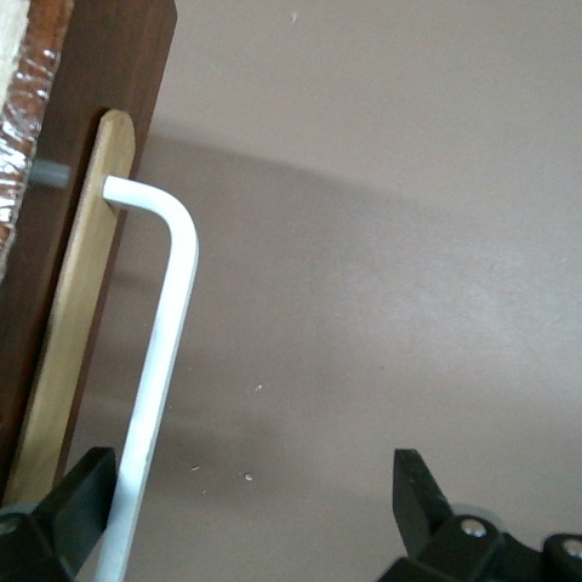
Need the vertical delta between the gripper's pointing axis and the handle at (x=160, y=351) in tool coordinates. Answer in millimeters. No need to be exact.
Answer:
Up by 48 mm.
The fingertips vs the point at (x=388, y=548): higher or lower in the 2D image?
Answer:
Higher.
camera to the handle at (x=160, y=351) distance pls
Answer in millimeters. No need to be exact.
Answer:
Around 139 mm.
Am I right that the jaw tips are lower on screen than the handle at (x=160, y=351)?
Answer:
Yes.
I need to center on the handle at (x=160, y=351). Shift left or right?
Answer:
Left.
